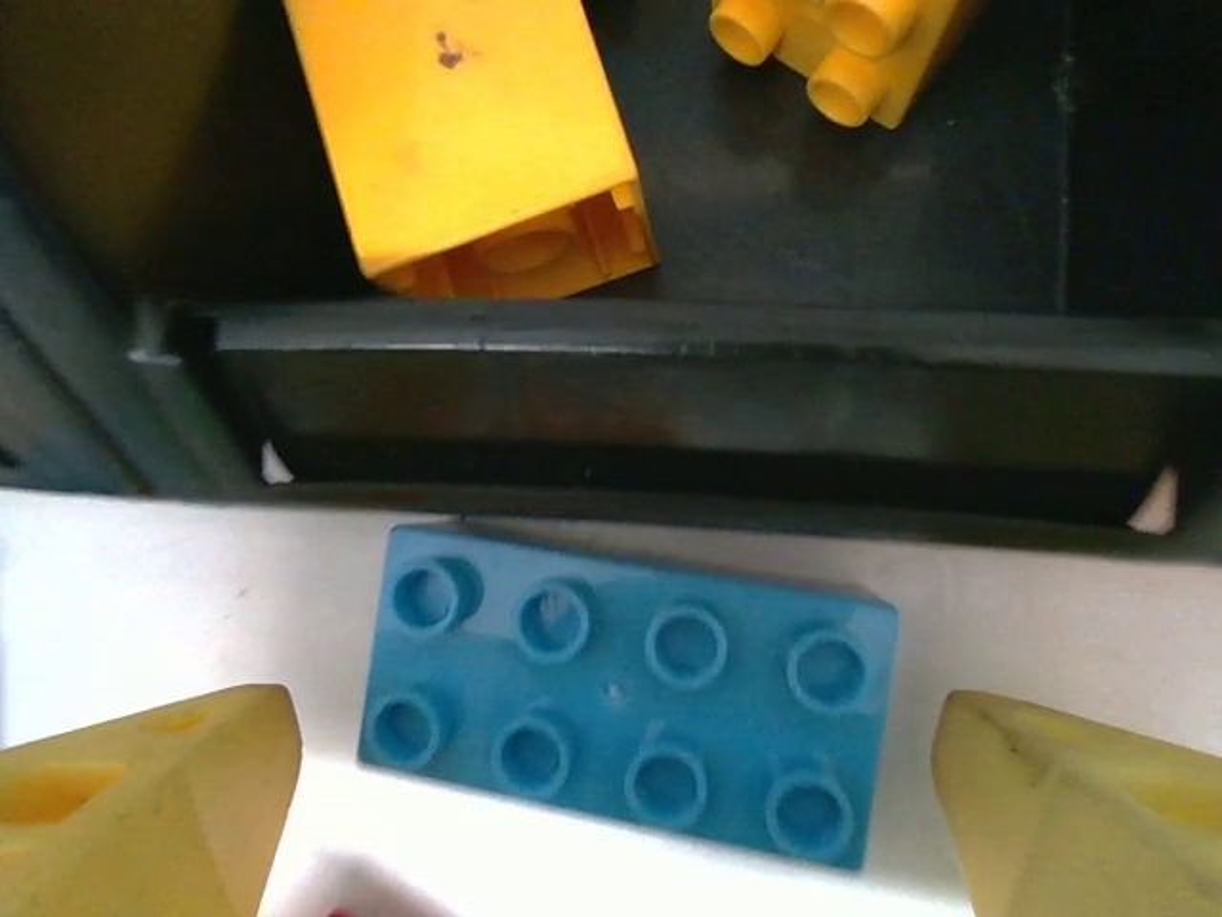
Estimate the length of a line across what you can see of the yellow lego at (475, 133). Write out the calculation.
True size ≈ 3.1 cm
Edges: (334, 173), (612, 95)
Size in pixels = √((612 − 334)² + (173 − 95)²) = 289 px
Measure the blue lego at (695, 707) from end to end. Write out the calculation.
True size ≈ 6.2 cm
Edges: (373, 654), (881, 738)
Size in pixels = √((881 − 373)² + (738 − 654)²) = 515 px
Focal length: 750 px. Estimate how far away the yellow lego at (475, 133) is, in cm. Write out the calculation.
Distance from the camera = focal length × true size ÷ size in pixels = 750 × 3.1 ÷ 289 = 8.0 cm
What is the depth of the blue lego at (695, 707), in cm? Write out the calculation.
Distance from the camera = focal length × true size ÷ size in pixels = 750 × 6.2 ÷ 515 = 9.0 cm
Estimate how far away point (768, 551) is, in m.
0.107
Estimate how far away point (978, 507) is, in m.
0.072
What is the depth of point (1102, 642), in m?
0.099
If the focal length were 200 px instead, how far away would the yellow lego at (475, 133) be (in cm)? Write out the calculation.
Distance from the camera = focal length × true size ÷ size in pixels = 200 × 3.1 ÷ 289 = 2.1 cm
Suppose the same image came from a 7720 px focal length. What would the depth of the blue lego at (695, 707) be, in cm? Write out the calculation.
Distance from the camera = focal length × true size ÷ size in pixels = 7720 × 6.2 ÷ 515 = 92.9 cm
